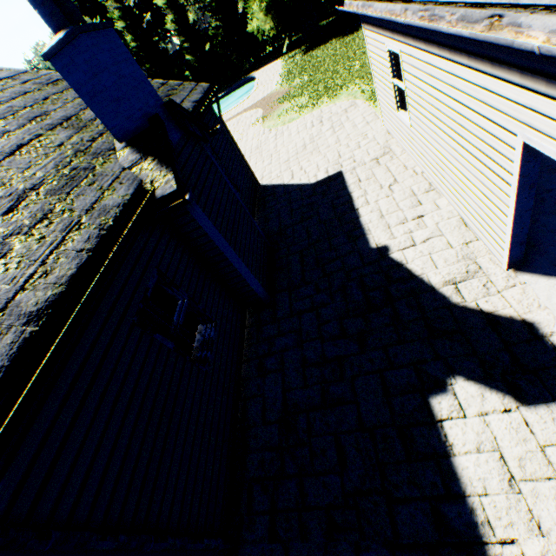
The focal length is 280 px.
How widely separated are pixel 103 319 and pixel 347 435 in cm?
352

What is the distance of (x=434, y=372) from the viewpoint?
392 centimetres

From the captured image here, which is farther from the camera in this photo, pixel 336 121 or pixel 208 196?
pixel 336 121

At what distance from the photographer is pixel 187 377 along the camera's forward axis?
4.05 m

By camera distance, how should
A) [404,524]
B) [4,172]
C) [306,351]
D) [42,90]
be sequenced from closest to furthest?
[404,524]
[4,172]
[306,351]
[42,90]

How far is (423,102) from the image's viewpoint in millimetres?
5293

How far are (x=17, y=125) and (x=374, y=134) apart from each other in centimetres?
904

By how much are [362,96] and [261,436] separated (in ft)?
43.1

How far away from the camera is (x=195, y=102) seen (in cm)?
714

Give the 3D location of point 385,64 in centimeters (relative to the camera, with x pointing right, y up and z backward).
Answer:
(262, 521, -680)

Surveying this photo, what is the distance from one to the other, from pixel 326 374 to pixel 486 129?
4.13 m

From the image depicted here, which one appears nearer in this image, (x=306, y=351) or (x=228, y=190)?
(x=306, y=351)

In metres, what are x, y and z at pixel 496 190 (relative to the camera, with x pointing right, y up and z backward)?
(3.02, 1.21, -3.85)

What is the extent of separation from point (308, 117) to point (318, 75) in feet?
21.0

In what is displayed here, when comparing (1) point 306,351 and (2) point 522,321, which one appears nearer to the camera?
(2) point 522,321

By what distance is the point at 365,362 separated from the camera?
446 cm

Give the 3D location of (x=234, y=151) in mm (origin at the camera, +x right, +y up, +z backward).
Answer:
(-1478, 4344, -9555)

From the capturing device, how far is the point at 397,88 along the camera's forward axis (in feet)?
22.2

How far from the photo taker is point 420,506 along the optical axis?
312cm

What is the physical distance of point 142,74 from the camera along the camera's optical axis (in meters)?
4.49

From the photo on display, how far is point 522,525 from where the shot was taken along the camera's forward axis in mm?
2727

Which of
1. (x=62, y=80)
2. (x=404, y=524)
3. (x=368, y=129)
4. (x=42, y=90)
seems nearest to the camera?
(x=404, y=524)

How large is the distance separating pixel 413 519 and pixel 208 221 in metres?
4.91
